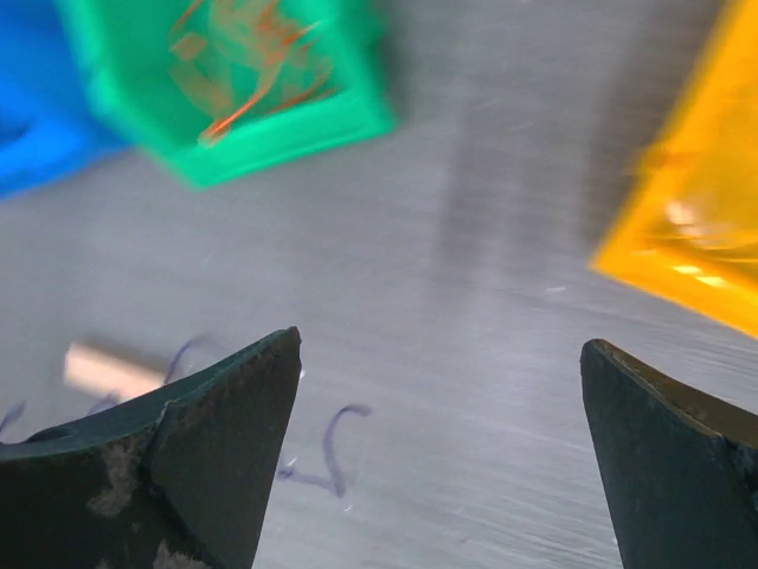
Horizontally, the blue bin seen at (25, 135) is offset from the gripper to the left.
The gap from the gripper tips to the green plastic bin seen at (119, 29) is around 215 millimetres.
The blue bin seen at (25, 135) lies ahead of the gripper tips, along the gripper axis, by 150 millimetres.
